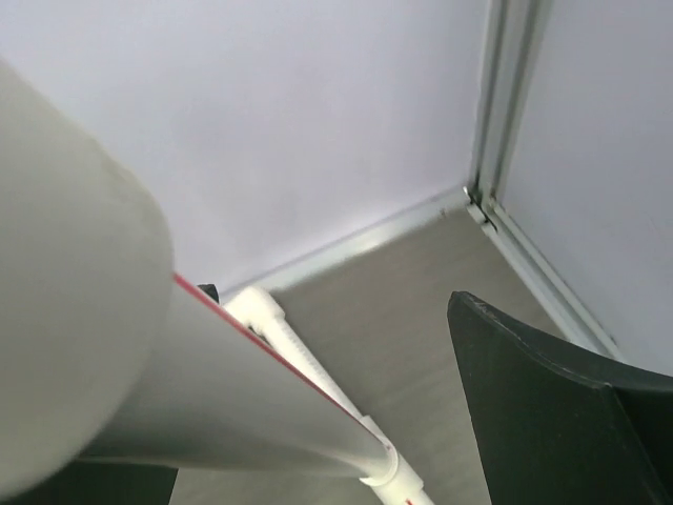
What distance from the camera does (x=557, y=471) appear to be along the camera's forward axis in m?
0.076

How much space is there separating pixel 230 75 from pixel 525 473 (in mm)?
280

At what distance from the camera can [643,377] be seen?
0.234 ft

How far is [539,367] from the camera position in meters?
0.082

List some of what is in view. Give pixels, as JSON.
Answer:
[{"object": "rail", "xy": [126, 368]}]

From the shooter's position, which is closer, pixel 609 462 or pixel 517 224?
pixel 609 462

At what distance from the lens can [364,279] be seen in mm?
430

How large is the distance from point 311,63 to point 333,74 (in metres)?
0.021

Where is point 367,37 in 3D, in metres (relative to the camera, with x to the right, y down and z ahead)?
(0.021, -0.156, 0.298)

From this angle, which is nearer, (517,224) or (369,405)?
(369,405)

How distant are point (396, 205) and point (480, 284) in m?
0.127

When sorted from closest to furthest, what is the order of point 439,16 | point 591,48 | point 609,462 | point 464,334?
point 609,462
point 464,334
point 591,48
point 439,16

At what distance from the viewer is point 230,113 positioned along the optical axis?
302 millimetres

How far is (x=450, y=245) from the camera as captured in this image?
1.417 ft

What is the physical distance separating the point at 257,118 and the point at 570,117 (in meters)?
0.244

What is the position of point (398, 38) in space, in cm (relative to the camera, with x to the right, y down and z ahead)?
(4.5, -16.1, 30.8)

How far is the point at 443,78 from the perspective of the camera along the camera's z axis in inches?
13.91

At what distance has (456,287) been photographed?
1.330 feet
